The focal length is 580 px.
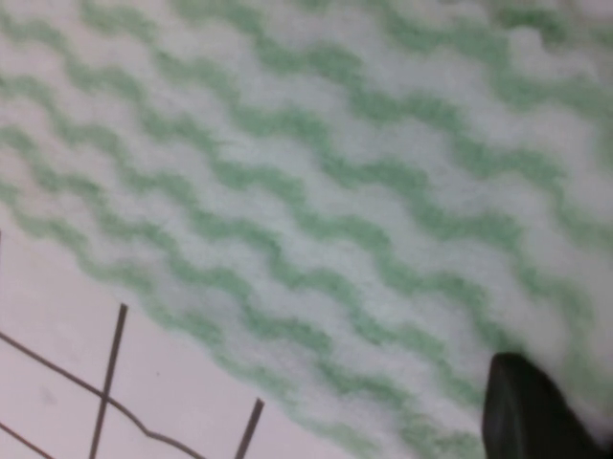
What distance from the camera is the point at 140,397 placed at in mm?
202

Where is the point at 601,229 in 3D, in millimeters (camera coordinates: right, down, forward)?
(71, -3, 141)

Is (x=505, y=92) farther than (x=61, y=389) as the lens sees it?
No

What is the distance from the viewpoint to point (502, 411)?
10.6cm

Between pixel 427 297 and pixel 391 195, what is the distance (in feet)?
0.11

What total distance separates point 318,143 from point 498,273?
63 millimetres

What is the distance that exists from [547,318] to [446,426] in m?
0.05

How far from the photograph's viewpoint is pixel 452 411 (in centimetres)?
17.9

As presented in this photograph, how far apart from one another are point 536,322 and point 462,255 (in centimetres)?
2.6

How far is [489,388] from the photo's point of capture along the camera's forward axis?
116mm

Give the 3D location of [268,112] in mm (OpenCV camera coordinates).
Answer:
(-11, -40, 179)

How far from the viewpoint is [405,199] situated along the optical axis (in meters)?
0.16

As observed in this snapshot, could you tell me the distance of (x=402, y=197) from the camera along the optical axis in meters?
0.17

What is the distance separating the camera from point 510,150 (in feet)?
0.48

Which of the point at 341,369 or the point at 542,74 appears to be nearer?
the point at 542,74

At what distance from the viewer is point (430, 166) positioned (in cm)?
15.8

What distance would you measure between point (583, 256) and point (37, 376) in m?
0.19

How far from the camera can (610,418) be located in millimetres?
93

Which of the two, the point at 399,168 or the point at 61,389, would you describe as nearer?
the point at 399,168

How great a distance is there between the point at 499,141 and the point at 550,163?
0.01 meters

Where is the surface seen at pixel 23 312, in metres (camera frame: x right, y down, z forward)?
(-0.102, 0.026, 0.213)
